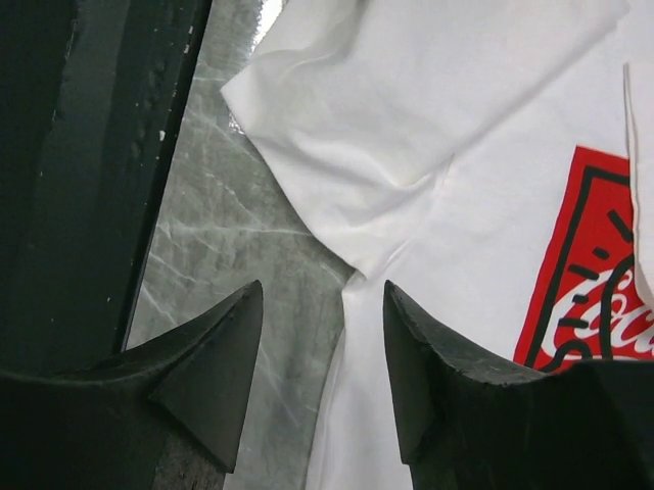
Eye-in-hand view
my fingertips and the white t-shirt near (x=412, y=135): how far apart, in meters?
0.132
